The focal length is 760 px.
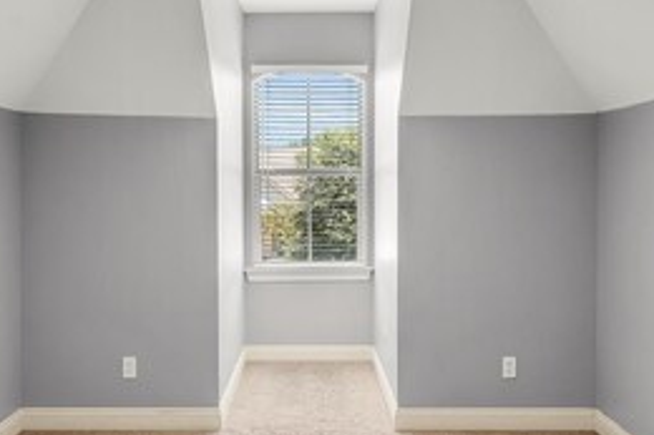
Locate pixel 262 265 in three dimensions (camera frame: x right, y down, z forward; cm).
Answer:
(-48, 35, 568)

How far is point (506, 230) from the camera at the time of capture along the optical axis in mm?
4070

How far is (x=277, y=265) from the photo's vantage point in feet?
18.6

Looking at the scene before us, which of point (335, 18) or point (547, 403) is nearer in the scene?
point (547, 403)

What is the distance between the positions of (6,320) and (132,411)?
2.66 ft

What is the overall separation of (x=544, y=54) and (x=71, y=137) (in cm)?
247

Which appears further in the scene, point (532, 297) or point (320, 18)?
point (320, 18)

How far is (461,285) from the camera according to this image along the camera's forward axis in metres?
4.08

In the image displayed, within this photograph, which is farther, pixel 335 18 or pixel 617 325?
pixel 335 18

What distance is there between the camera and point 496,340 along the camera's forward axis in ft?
13.5

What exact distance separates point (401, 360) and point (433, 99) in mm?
1394

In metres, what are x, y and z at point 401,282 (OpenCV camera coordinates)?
(0.39, 0.35, 4.08)

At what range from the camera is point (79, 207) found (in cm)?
404

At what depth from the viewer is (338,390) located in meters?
4.88

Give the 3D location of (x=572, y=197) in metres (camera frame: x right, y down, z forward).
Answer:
(1.30, -0.11, 4.06)

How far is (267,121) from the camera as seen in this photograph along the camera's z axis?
5677 millimetres

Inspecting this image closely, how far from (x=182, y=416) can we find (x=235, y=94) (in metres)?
2.07

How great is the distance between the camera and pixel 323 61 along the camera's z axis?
5.55m

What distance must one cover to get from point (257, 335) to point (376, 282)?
98 cm

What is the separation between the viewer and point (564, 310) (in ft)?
13.4

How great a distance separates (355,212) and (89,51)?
8.53 feet
